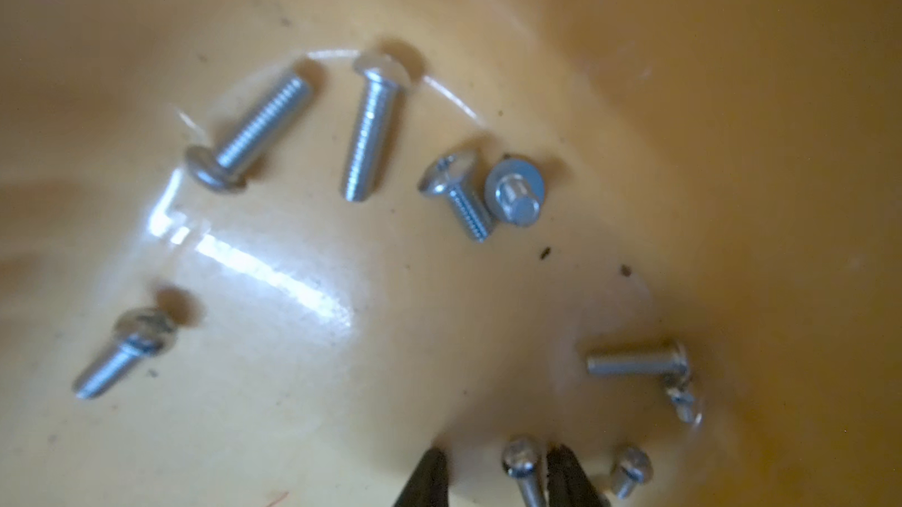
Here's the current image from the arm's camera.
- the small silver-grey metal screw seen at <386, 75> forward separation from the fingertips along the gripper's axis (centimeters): 1.0
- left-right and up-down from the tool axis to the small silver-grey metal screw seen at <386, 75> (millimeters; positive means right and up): -19, 86
